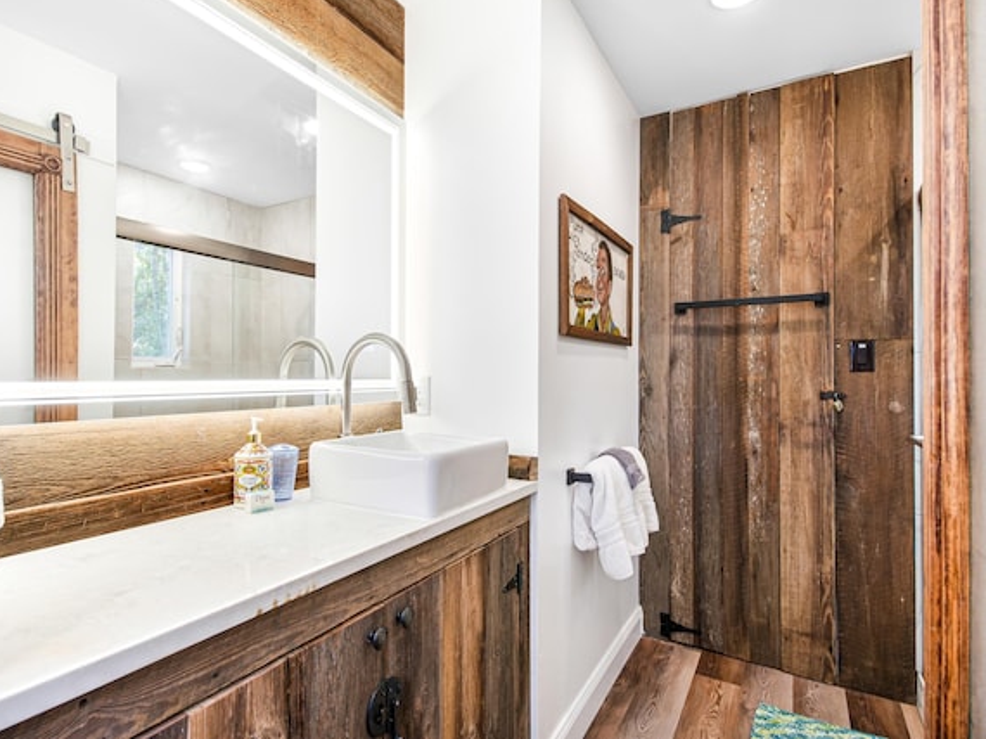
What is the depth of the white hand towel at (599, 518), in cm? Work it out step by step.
Edges: (607, 456), (612, 579)
True span ≈ 39.9 cm
Span in pixels = √((612 - 607)² + (579 - 456)²) = 123 px
Focal length ≈ 550 px
Distance from the camera = focal length · true span / span in pixels = 550 · 39.9 / 123 = 178.4 cm
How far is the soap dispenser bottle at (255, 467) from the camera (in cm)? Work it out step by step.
Edges: (256, 417), (240, 507)
True span ≈ 20.2 cm
Span in pixels = √((256 - 240)² + (507 - 417)²) = 91 px
Distance from the camera = focal length · true span / span in pixels = 550 · 20.2 / 91 = 122.1 cm
